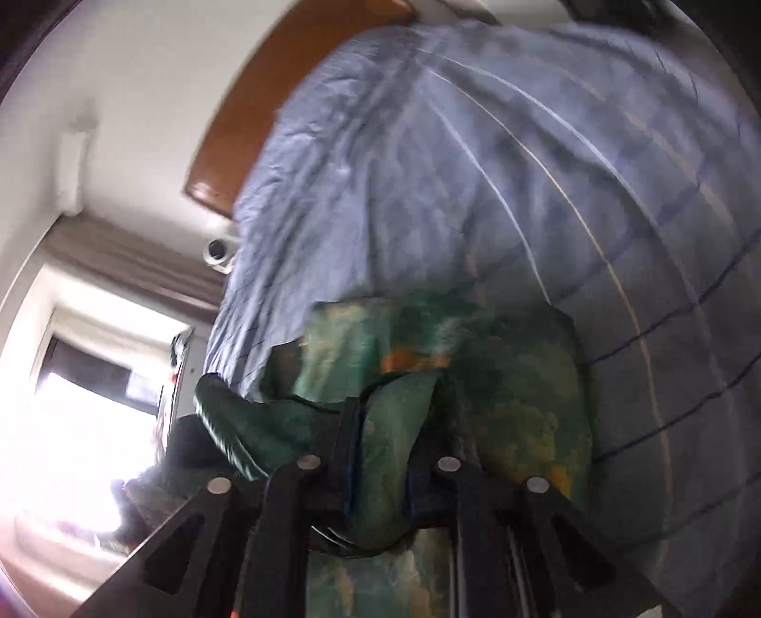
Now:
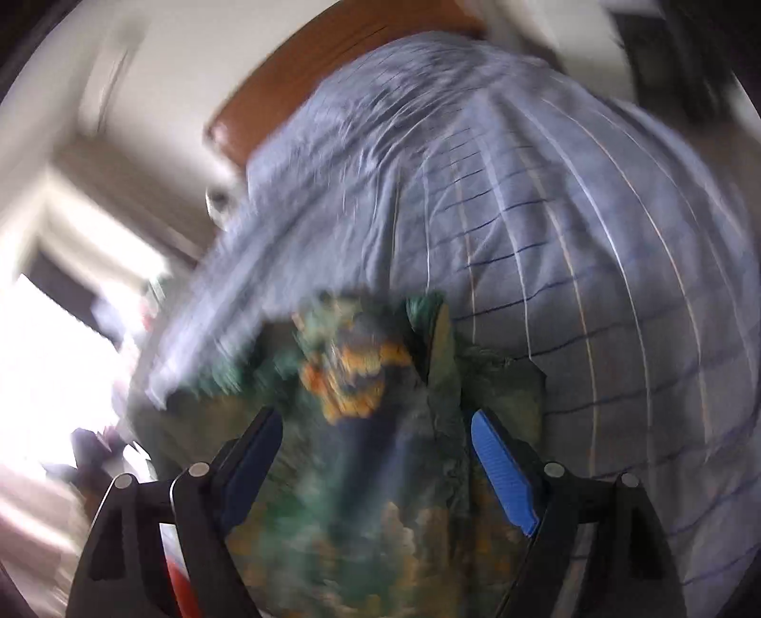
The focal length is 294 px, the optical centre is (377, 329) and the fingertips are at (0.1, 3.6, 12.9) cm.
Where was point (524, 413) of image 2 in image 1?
[555, 368]
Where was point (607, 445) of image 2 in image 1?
[665, 381]
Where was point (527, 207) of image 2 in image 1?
[499, 152]
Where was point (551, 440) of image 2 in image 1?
[598, 393]
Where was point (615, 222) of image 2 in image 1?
[593, 132]
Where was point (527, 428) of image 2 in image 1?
[562, 385]
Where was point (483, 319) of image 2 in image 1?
[487, 281]
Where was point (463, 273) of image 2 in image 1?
[453, 238]
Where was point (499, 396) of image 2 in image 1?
[517, 355]
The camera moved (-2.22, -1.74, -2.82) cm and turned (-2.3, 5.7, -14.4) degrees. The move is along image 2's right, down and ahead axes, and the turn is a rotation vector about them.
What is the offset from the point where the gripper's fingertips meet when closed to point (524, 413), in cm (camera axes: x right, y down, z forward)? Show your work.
Same point in image 1: (555, 368)
Lens distortion: significant, but it mostly cancels in the depth
Without the rotation = (555, 368) rotated by (2.3, -5.7, 14.4) degrees = (504, 391)
Parallax in y = 391 - 413 = -22 px
Pixels from centre = 391 - 329 = 62 px
Depth = (focal length · move down - pixels from centre · move ahead) / parallax = (294 · (-1.74) - 62 · (-2.82)) / (-22) = (-511.56 - (-174.84)) / (-22) = -336.72 / (-22) = 15.3 cm
Right of the camera ≈ 8.7 cm
Down from the camera ≈ 4.9 cm
Offset = (right, down, depth) - fingertips = (8.7, 4.9, 15.3) - (0.1, 3.6, 12.9) = (8.6, 1.3, 2.4) cm
Between the fingers? no
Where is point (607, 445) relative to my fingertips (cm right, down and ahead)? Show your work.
Same point in image 1: (665, 381)
Lens distortion: significant, but it mostly cancels in the depth
Without the rotation = (665, 381) rotated by (2.3, -5.7, 14.4) degrees = (593, 425)
Parallax in y = 425 - 445 = -20 px
Pixels from centre = 425 - 329 = 96 px
Depth = (focal length · move down - pixels from centre · move ahead) / parallax = (294 · (-1.74) - 96 · (-2.82)) / (-20) = (-511.56 - (-270.72)) / (-20) = -240.84 / (-20) = 12.0 cm
Right of the camera ≈ 13.3 cm
Down from the camera ≈ 6.6 cm
Offset = (right, down, depth) - fingertips = (13.3, 6.6, 12.0) - (0.1, 3.6, 12.9) = (13.2, 3.0, -0.9) cm
Between the fingers? no
